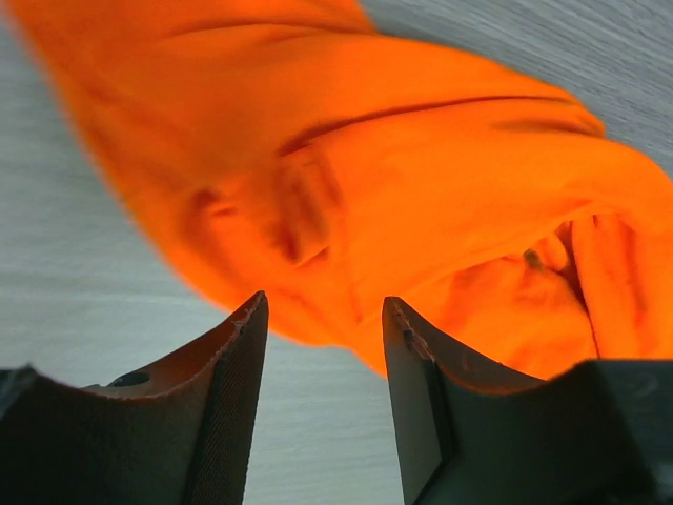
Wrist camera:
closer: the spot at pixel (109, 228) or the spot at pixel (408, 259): spot at pixel (109, 228)
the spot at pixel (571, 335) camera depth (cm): 25.7
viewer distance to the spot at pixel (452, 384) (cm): 7.1
